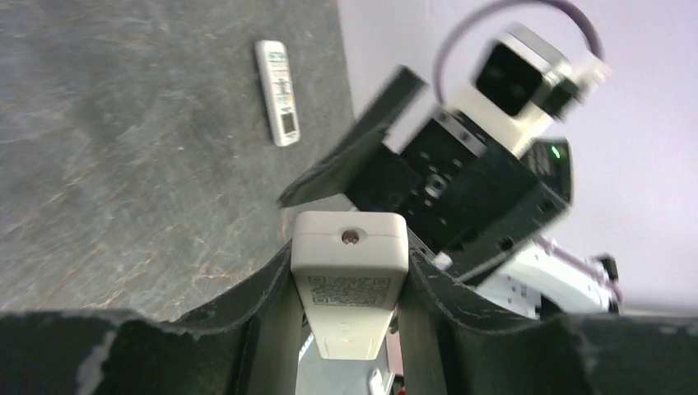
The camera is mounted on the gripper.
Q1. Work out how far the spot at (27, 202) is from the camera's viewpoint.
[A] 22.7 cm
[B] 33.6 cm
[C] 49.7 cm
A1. [A] 22.7 cm

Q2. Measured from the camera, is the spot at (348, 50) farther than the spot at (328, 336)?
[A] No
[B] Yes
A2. [B] Yes

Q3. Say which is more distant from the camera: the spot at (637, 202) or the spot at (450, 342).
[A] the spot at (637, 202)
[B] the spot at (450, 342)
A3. [A] the spot at (637, 202)

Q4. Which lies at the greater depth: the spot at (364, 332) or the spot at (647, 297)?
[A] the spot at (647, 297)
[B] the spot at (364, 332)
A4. [A] the spot at (647, 297)

